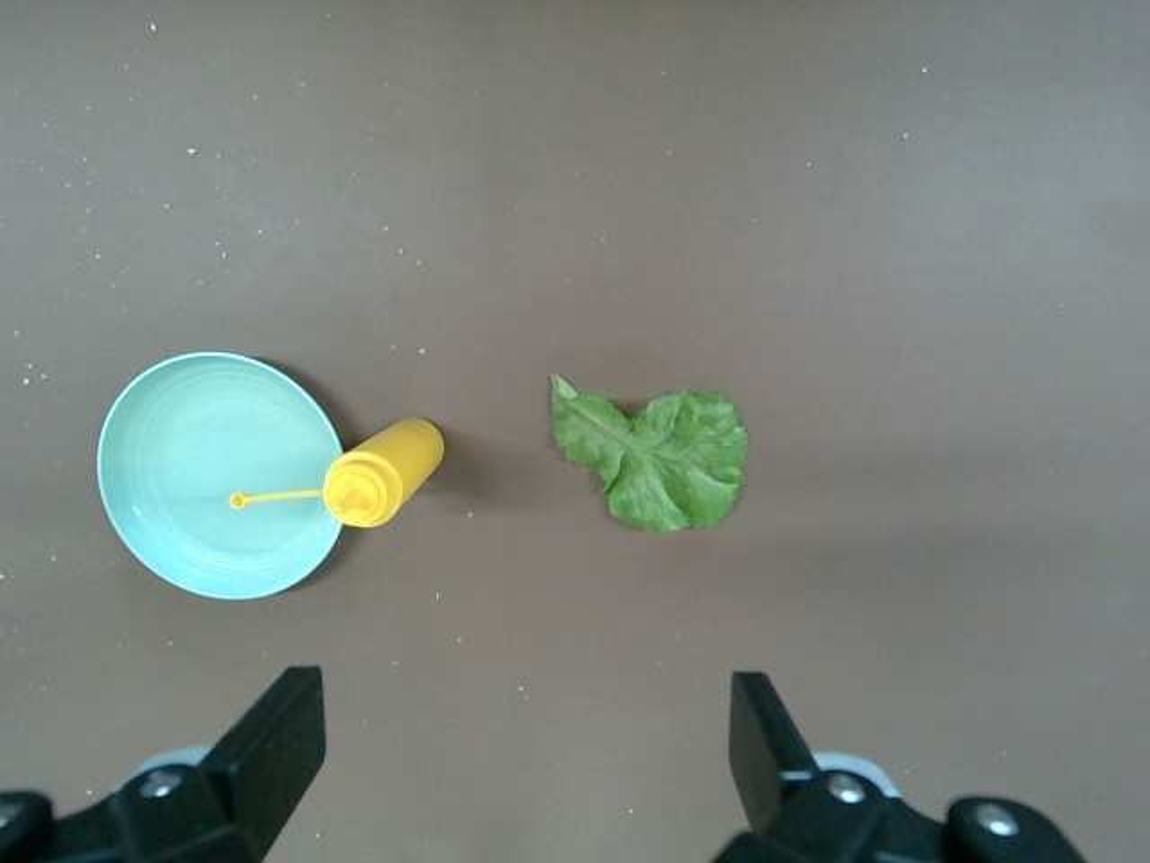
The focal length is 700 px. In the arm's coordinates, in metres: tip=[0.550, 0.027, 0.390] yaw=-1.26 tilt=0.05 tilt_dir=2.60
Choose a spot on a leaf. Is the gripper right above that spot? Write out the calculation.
Leaf: pixel (669, 462)
Going straight down, the gripper lands at: (577, 438)
Gap right in the picture ≈ 0.071 m
Gap up in the picture ≈ -0.020 m
Picture right, in the arm's axes = (cos(yaw), sin(yaw)) = (cos(-1.26), sin(-1.26)) = (0.306, -0.952)
Picture up, in the arm's axes = (-sin(yaw), cos(yaw)) = (0.952, 0.306)
Move = gap right × picture right + gap up × picture up = 0.071 × (0.306, -0.952) + (-0.020) × (0.952, 0.306) = (0.003, -0.074) m
Goal = tip + move = (0.550, 0.027) + (0.003, -0.074) = (0.553, -0.047) m
Length of the move = √(0.003² + (-0.074)²) = 0.074 m
Lined up (within 0.02 m)? 0.074 ≥ 0.02, so no
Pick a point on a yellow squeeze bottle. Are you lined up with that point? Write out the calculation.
Yellow squeeze bottle: pixel (378, 475)
Going straight down, the gripper lands at: (577, 438)
Gap right in the picture ≈ -0.113 m
Gap up in the picture ≈ 0.002 m
Picture right, in the arm's axes = (cos(yaw), sin(yaw)) = (cos(-1.26), sin(-1.26)) = (0.306, -0.952)
Picture up, in the arm's axes = (-sin(yaw), cos(yaw)) = (0.952, 0.306)
Move = gap right × picture right + gap up × picture up = -0.113 × (0.306, -0.952) + 0.002 × (0.952, 0.306) = (-0.033, 0.108) m
Goal = tip + move = (0.550, 0.027) + (-0.033, 0.108) = (0.517, 0.135) m
Length of the move = √((-0.033)² + 0.108²) = 0.113 m
Lined up (within 0.02 m)? 0.113 ≥ 0.02, so no
